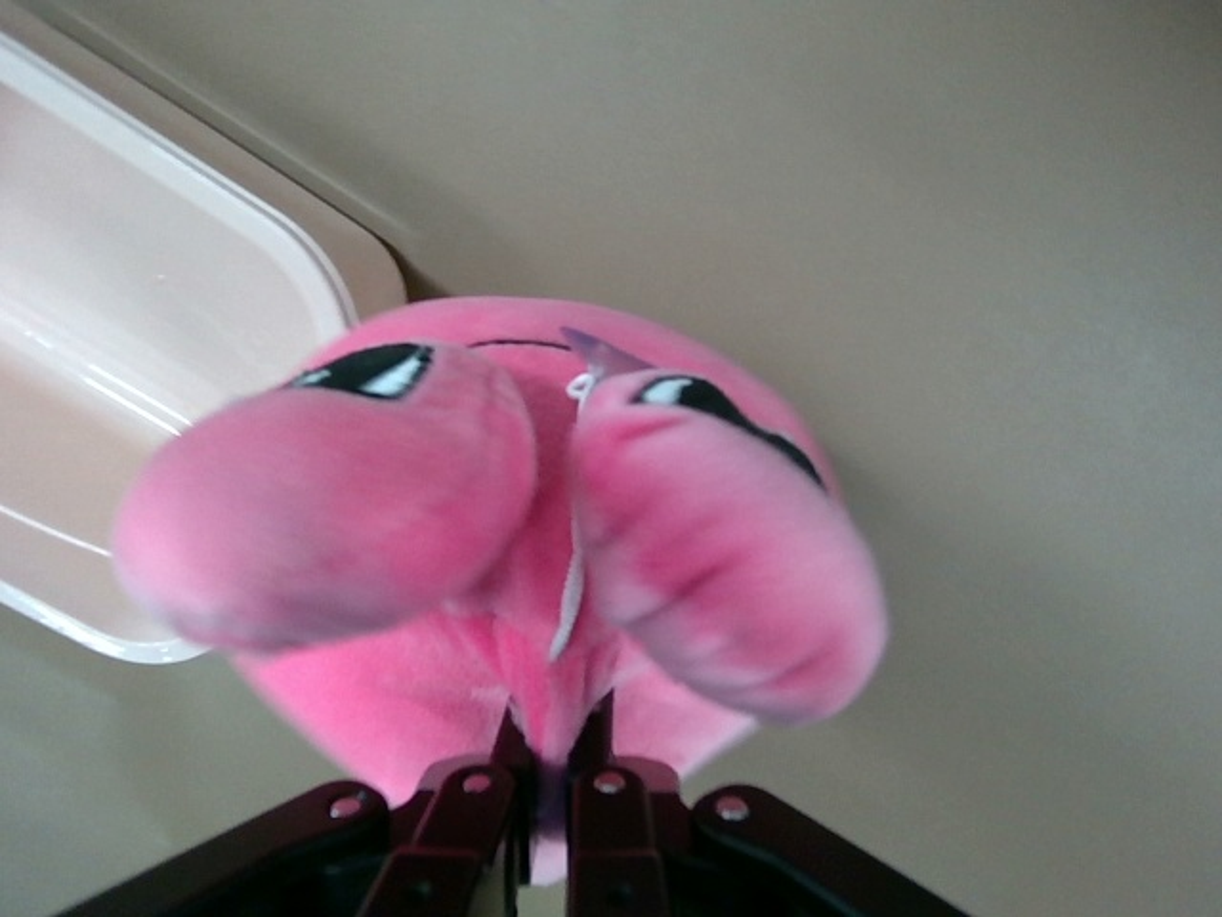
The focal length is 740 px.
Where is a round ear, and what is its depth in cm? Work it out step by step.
Position in the image: (354, 495)
Edge pixels: (136, 599), (526, 413)
Span in pixels = √((526 − 136)² + (599 − 413)²) = 432 px
Actual span ≈ 6.0 cm
Depth = focal length × actual span / span in pixels = 740 × 6.0 / 432 = 10.3 cm
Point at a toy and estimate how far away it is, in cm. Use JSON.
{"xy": [527, 505], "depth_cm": 12.0}
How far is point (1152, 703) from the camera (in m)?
0.48
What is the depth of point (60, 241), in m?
0.43
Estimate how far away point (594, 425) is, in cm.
11.5
